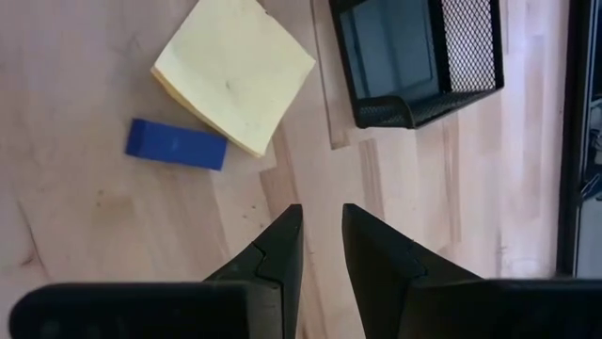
Rejecting the object shown lower in the frame, which of the blue eraser or the yellow sticky note would be chosen?
Options: the blue eraser | the yellow sticky note
the yellow sticky note
Rotate this image 180 degrees: would the blue eraser then appear higher than the yellow sticky note?
Options: no | yes
yes
